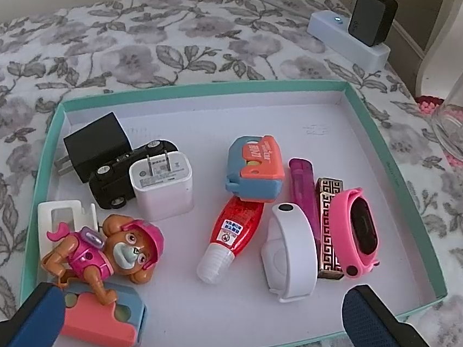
Q: An arrow in the image starts at the black toy car and ends at the red glue bottle at 238,220. Ignoring vertical movement, which way does it point, right or left?
A: Right
Q: Which of the black plug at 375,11 or the red glue bottle at 238,220 has the larger y coordinate if y increases downward in the image?
A: The red glue bottle
Q: Slicing the image top to bottom at a point between the red glue bottle at 238,220 and the black toy car, would the red glue bottle at 238,220 be in the left or right half?
A: Right
